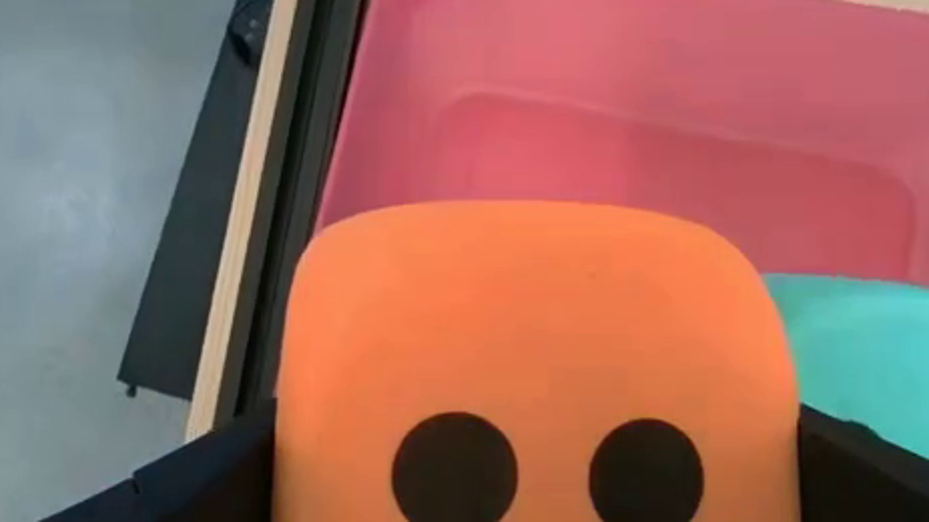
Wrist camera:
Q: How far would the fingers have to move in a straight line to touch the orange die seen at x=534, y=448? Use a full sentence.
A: The distance from the fingertips to the orange die seen at x=534, y=448 is 24 millimeters.
